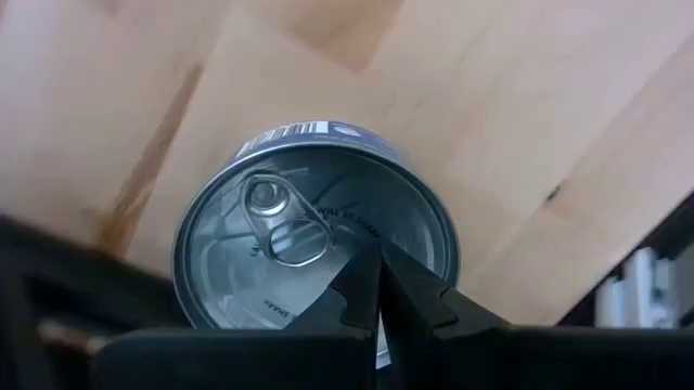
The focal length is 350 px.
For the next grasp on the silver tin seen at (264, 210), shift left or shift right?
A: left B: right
A: left
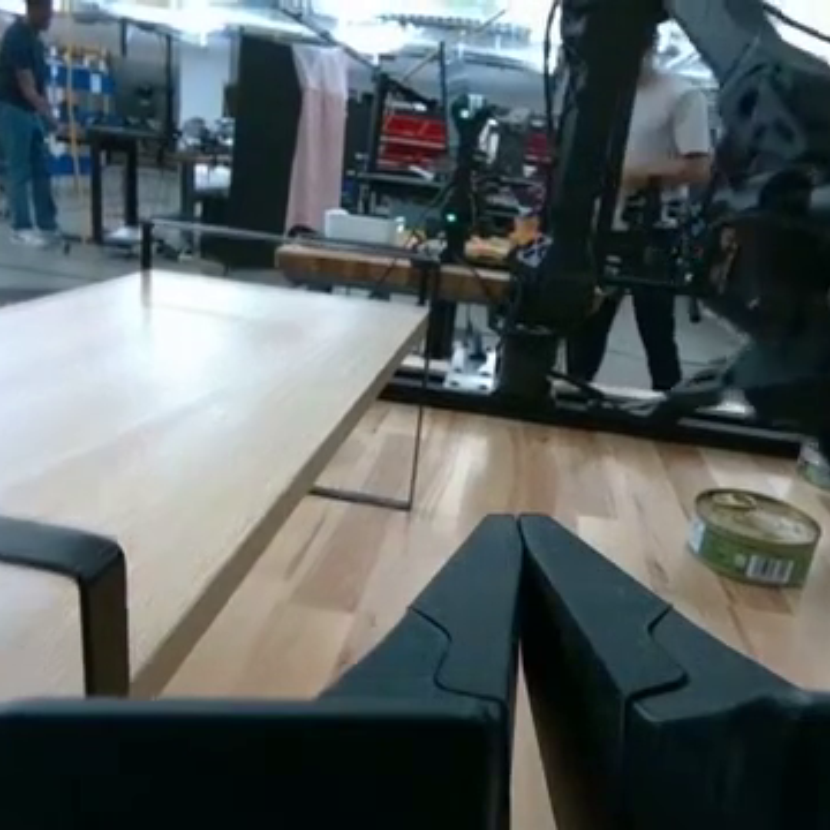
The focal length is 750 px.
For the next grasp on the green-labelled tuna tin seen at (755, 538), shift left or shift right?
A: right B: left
A: right
